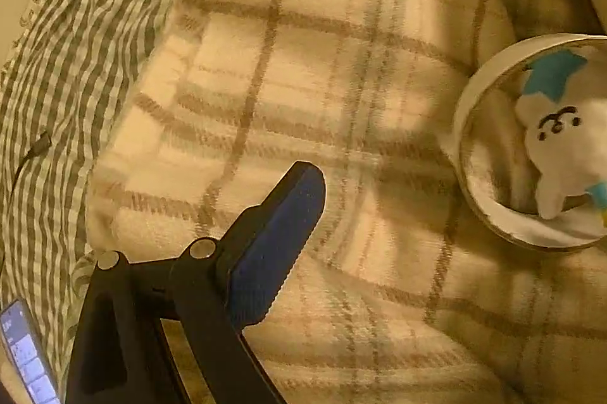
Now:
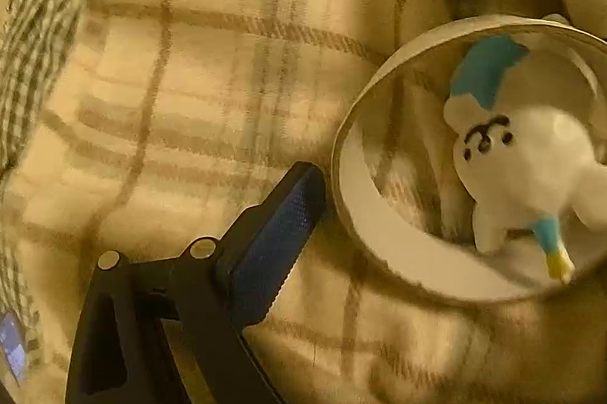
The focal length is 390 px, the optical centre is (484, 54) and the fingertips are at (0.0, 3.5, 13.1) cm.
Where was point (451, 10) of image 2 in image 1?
[514, 31]
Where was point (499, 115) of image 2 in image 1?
[568, 106]
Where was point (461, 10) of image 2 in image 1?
[518, 31]
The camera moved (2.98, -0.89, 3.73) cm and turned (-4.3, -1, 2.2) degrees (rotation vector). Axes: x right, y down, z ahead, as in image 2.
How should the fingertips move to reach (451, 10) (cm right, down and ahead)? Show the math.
Same point in image 1: (514, 31)
Lens distortion: small
Without the rotation = (514, 31) rotated by (4.3, 1, -2.2) degrees = (520, 0)
Disparity in x = 520 - 451 = 69 px
Pixels from centre = 520 - 484 = 36 px
Depth = (focal length * move right - pixels from centre * move ahead) / disparity = (390 * 2.98 - 36 * 3.73) / 69 = (1162.2 - 134.28) / 69 = 1027.92 / 69 = 14.9 cm
Right of the camera = (x - centre x) * depth / focal length = (451 - 484) * 14.9 / 390 = -1.3 cm
Down from the camera = (y - centre y) * depth / focal length = (10 - 54) * 14.9 / 390 = -1.7 cm
Offset = (right, down, depth) - fingertips = (-1.3, -1.7, 14.9) - (0.0, 3.5, 13.1) = (-1.3, -5.2, 1.8) cm
Between the fingers? no
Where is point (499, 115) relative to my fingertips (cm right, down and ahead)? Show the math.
Same point in image 1: (568, 106)
Lens distortion: small
Without the rotation = (568, 106) rotated by (4.3, 1, -2.2) degrees = (576, 73)
Disparity in x = 576 - 499 = 77 px
Pixels from centre = 576 - 484 = 92 px
Depth = (focal length * move right - pixels from centre * move ahead) / disparity = (390 * 2.98 - 92 * 3.73) / 77 = (1162.2 - 343.16) / 77 = 819.04 / 77 = 10.6 cm
Right of the camera = (x - centre x) * depth / focal length = (499 - 484) * 10.6 / 390 = 0.4 cm
Down from the camera = (y - centre y) * depth / focal length = (115 - 54) * 10.6 / 390 = 1.7 cm
Offset = (right, down, depth) - fingertips = (0.4, 1.7, 10.6) - (0.0, 3.5, 13.1) = (0.4, -1.8, -2.5) cm
Between the fingers? no
